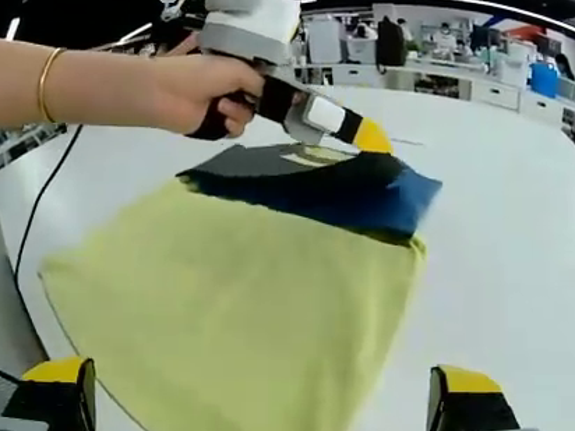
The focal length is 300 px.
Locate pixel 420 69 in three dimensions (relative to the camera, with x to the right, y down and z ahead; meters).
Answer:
(1.157, -1.241, 2.116)

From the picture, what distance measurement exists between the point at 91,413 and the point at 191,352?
11.2cm

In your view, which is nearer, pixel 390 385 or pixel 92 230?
pixel 390 385

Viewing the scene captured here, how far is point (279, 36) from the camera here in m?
0.179

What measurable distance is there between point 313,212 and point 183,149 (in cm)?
37.3

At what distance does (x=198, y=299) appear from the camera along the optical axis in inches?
8.55

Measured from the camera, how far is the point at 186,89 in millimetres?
178

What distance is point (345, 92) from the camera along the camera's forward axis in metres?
0.920

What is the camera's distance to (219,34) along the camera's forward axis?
0.568 ft

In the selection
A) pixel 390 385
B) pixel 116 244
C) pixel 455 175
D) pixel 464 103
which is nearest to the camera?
pixel 390 385

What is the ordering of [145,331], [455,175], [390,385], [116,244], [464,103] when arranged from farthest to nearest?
[464,103], [455,175], [116,244], [145,331], [390,385]

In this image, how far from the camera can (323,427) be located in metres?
0.128

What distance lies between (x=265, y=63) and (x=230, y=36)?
3.2cm

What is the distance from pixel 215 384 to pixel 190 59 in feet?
0.702

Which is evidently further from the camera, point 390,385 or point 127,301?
point 127,301

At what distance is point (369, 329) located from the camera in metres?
0.179

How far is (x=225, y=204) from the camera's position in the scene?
336mm

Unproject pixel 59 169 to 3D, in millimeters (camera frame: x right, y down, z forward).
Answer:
(-621, -135, 629)

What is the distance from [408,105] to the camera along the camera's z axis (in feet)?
2.399

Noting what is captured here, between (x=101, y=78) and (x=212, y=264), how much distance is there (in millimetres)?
177

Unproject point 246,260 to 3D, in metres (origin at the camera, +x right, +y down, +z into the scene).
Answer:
(-0.035, 0.038, 0.250)

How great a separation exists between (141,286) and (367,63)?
247.1 centimetres
